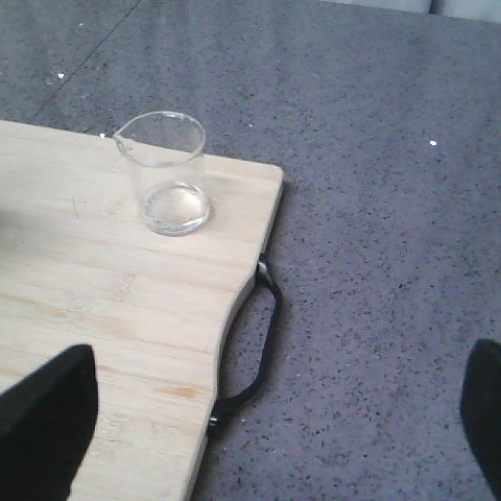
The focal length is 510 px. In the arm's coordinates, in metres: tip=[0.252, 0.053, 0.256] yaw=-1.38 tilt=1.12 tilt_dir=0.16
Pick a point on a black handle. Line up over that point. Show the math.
Black handle: at (271, 335)
Spot straight below the gripper: below the image
Offset right in the image ≈ -0.001 m
Offset up in the image ≈ 0.097 m
Image right, in the arm's axes = (cos(yaw), sin(yaw)) = (cos(-1.38), sin(-1.38)) = (0.190, -0.982)
Image up, in the arm's axes = (-sin(yaw), cos(yaw)) = (0.982, 0.190)
Move = offset right × image right + offset up × image up = -0.001 × (0.190, -0.982) + 0.097 × (0.982, 0.190) = (0.095, 0.019) m
Goal = tip + move = (0.252, 0.053) + (0.095, 0.019) = (0.347, 0.072) m
Length of the move = √(0.095² + 0.019²) = 0.097 m
Lined up to begin with (within 0.02 m)? 0.097 ≥ 0.02, so no
